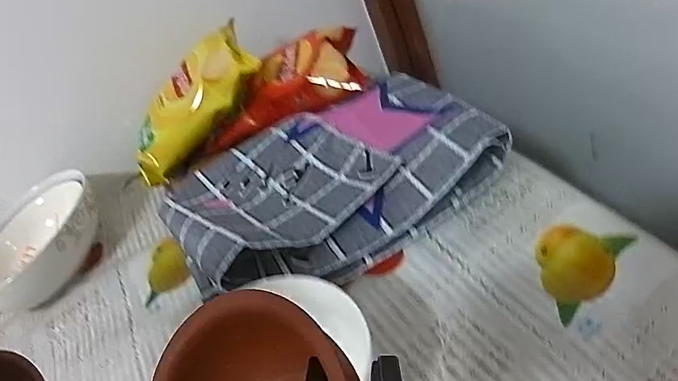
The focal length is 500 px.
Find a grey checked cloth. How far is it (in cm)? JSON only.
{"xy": [326, 192], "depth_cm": 39.9}
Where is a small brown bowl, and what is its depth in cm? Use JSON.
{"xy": [232, 366], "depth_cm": 13.5}
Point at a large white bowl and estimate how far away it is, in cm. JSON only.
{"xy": [44, 213], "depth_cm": 54.5}
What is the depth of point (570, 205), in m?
0.339
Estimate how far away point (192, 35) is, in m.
0.566
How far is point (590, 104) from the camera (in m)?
0.453
